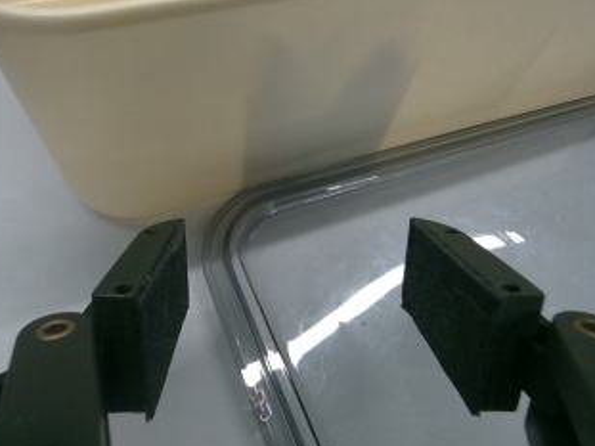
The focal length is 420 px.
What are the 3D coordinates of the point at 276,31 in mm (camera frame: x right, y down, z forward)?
(-5, -46, 100)

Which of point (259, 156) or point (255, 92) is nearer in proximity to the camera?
point (255, 92)

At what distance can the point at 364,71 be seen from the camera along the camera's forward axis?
0.414ft

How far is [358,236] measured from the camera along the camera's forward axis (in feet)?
0.487

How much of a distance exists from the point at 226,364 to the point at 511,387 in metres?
0.071

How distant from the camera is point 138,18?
8.2 centimetres

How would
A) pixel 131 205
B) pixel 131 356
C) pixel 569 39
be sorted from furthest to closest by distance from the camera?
pixel 569 39 → pixel 131 205 → pixel 131 356

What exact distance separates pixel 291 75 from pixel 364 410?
3.68 inches

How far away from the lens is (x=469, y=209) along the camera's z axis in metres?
0.162

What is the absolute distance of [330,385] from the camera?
0.117m

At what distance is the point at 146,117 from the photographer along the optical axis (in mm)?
104

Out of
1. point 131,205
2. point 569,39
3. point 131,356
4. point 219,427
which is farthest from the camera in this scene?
point 569,39

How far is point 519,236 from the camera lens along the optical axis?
15.8 cm

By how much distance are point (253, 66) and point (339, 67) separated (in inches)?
1.09

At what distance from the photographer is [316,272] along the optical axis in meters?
0.138

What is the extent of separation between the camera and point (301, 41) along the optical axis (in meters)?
0.106

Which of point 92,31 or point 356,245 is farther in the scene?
point 356,245

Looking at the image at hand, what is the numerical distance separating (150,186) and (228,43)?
2.08 inches

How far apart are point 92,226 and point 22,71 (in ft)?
0.202

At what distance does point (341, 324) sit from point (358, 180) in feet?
0.193

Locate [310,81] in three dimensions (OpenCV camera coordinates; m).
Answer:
(0.004, -0.040, 0.119)

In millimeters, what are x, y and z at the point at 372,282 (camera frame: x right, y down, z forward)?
(24, 19, 138)

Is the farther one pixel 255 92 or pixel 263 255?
pixel 263 255
